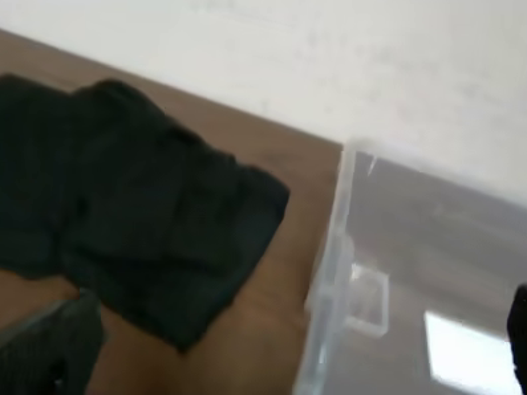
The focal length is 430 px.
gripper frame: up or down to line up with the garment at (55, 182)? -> down
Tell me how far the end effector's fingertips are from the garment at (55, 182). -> 30.3 centimetres
